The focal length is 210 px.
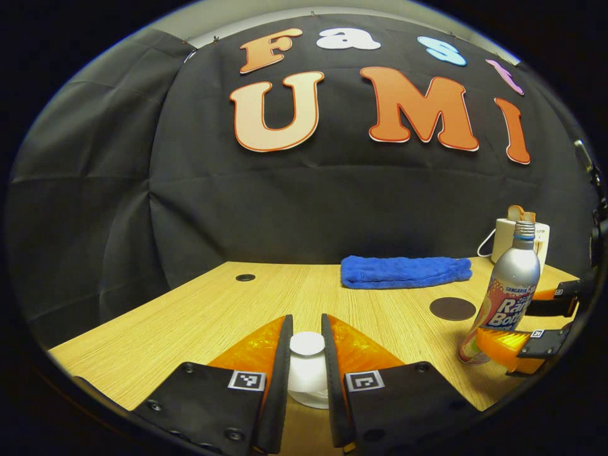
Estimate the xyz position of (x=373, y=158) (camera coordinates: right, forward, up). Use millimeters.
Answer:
(198, 521, 224)

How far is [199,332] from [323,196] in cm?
49.6

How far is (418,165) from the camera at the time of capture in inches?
19.37

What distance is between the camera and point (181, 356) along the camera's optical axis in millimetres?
188

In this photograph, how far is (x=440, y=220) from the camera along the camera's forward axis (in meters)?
0.52

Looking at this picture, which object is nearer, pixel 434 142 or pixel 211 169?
pixel 434 142

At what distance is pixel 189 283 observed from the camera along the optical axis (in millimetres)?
478

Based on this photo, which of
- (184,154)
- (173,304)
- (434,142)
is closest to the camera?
(173,304)

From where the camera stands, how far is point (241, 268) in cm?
61.8

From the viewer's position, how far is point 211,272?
581 mm

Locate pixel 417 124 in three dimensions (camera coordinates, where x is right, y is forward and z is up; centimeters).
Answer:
(32.7, 44.9, 34.3)

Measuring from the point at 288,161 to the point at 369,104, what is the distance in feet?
1.06

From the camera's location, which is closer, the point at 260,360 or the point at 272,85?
the point at 260,360

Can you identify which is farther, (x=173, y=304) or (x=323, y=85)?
(x=323, y=85)

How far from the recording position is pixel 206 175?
59.8 centimetres

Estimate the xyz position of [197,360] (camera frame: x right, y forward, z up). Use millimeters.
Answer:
(-143, 188, -202)

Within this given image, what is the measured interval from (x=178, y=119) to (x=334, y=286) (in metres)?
0.83

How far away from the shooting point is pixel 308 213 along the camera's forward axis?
605 mm

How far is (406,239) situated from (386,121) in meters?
0.41

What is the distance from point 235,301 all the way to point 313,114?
608 millimetres

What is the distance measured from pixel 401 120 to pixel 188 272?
3.043ft

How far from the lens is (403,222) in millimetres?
552

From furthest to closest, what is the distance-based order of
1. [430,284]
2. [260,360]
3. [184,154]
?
[184,154], [430,284], [260,360]
